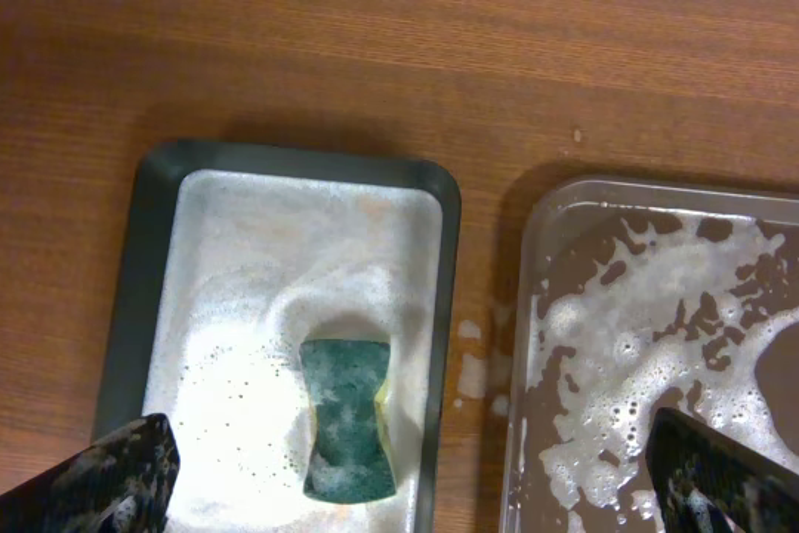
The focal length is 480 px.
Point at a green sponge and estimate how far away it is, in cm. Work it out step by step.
Position in the image: (349, 478)
Edges: (345, 340), (349, 502)
Span in pixels = √((349 - 345)² + (502 - 340)²) = 162 px
Real span ≈ 8.7 cm
Depth = focal length · real span / span in pixels = 480 · 8.7 / 162 = 25.8 cm
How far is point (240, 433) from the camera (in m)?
0.293
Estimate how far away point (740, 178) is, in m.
0.319
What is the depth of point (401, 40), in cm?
33.0
